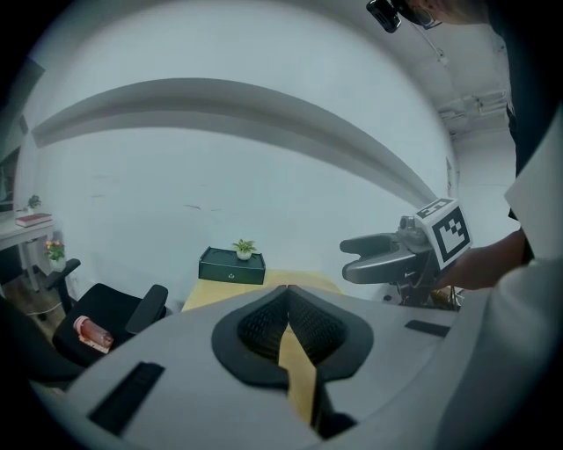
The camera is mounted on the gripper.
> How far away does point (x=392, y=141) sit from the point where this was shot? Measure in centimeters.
Maybe 58.1 cm.
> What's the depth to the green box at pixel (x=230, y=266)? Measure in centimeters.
Looks like 44.7 cm.
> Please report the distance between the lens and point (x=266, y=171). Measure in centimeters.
That's 57.2 cm.
